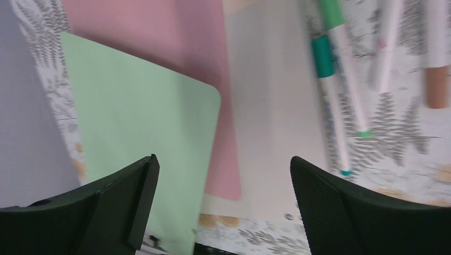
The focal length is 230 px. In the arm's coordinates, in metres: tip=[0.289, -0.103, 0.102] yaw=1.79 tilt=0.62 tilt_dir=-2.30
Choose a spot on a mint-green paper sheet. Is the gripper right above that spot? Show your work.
Mint-green paper sheet: pixel (148, 109)
Spot straight below the gripper: (256, 121)
Error right in the image ≈ -0.125 m
Error up in the image ≈ -0.001 m
Image right, in the arm's axes = (cos(yaw), sin(yaw)) = (cos(1.79), sin(1.79)) = (-0.217, 0.976)
Image up, in the arm's axes = (-sin(yaw), cos(yaw)) = (-0.976, -0.217)
Move = error right × image right + error up × image up = -0.125 × (-0.217, 0.976) + (-0.001) × (-0.976, -0.217) = (0.028, -0.122) m
Target = tip + move = (0.289, -0.103) + (0.028, -0.122) = (0.317, -0.225) m
Length of the move = √(0.028² + (-0.122)²) = 0.125 m
Lined up (within 0.02 m)? 0.125 ≥ 0.02, so no
